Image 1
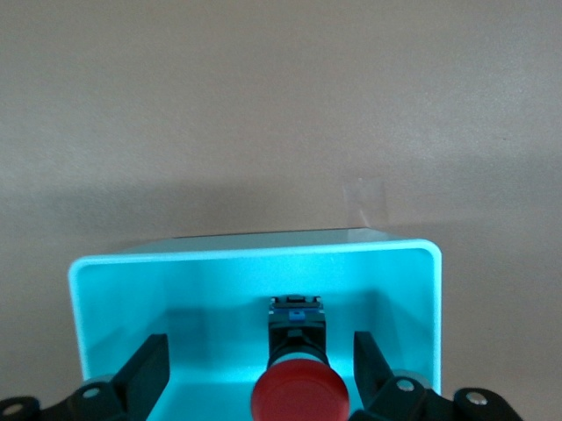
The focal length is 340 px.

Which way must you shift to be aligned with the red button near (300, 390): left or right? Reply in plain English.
With the gripper as reference, the red button near (300, 390) sits to the right.

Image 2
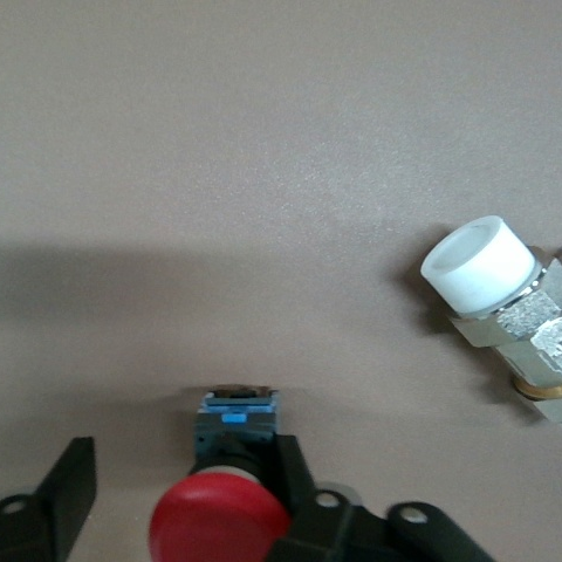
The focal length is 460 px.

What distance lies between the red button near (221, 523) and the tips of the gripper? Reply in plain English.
The straight-line distance between the gripper tips and the red button near (221, 523) is 39 millimetres.

